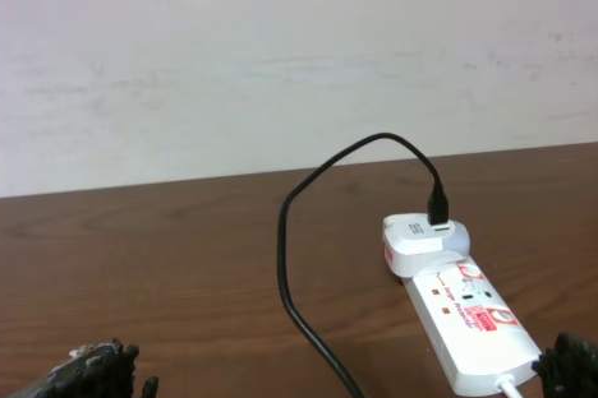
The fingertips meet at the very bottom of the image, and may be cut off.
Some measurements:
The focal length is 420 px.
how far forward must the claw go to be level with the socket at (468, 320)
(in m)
0.177 metres in the pointing direction.
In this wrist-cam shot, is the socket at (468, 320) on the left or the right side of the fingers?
I'd say right.
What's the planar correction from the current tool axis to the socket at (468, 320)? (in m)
The gripper should go 0.100 metres right and 0.117 metres down.
